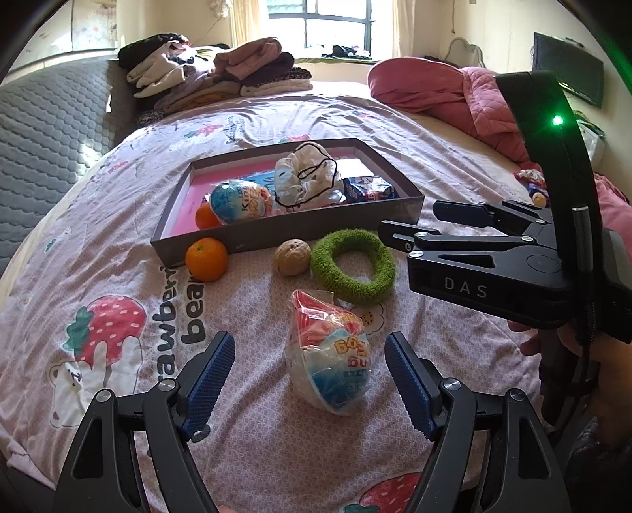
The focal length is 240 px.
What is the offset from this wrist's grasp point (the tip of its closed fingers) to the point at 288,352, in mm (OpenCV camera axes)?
(-14, 16, 13)

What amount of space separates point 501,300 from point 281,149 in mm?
403

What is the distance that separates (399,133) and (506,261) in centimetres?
56.3

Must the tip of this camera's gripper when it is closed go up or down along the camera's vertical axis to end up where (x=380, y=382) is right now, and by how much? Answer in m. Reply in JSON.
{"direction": "down", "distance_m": 0.041}

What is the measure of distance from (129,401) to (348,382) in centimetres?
10.6

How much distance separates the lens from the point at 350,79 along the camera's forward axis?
2.237 metres

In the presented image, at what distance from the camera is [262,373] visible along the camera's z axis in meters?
0.158

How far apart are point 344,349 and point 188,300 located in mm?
147

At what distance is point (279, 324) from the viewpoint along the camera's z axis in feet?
0.599

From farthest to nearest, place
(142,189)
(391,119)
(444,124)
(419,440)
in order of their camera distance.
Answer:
(444,124) → (391,119) → (142,189) → (419,440)

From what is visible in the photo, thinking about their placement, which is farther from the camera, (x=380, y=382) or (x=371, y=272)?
(x=371, y=272)

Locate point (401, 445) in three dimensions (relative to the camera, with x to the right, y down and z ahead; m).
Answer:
(0.057, 0.111, 0.118)

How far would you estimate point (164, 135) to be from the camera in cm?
58.1

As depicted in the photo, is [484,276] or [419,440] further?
[419,440]

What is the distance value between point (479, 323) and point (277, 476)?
19.9cm

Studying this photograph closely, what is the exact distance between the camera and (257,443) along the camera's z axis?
12.4cm

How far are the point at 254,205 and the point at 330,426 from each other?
0.640ft

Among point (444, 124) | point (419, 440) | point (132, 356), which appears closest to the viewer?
point (419, 440)

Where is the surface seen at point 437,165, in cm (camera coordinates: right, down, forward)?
(23.8, -20.1, 39.0)

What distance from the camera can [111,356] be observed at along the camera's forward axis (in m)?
0.153

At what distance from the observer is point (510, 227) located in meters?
0.133

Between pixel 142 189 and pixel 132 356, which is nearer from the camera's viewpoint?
pixel 132 356

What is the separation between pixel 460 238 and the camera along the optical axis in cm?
11.0

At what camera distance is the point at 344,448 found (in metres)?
0.120

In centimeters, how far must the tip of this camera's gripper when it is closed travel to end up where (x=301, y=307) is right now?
2.0

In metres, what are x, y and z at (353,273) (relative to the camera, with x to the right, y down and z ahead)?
(0.037, 0.003, 0.214)

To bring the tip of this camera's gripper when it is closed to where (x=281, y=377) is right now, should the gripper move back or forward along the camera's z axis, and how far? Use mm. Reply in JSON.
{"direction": "forward", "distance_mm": 26}
